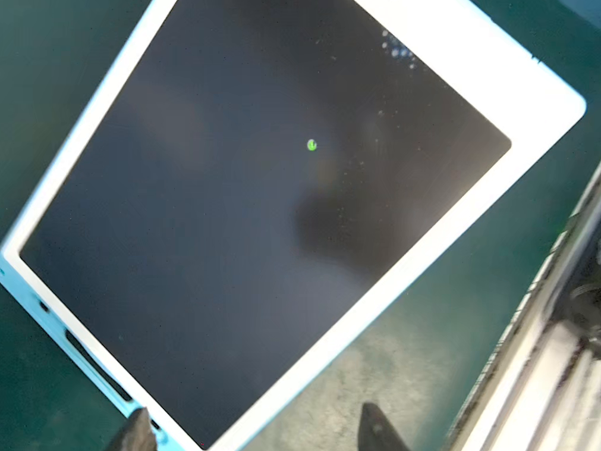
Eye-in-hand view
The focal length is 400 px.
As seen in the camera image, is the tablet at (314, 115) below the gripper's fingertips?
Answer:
No.
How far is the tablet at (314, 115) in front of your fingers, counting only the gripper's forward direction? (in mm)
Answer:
Still 121 mm.
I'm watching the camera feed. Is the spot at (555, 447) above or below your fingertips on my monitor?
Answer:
In the picture, the spot at (555, 447) is below the fingertips.
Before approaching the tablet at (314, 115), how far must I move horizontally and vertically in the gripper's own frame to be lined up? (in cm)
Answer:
Go 2.9 cm right and 2.7 cm up.
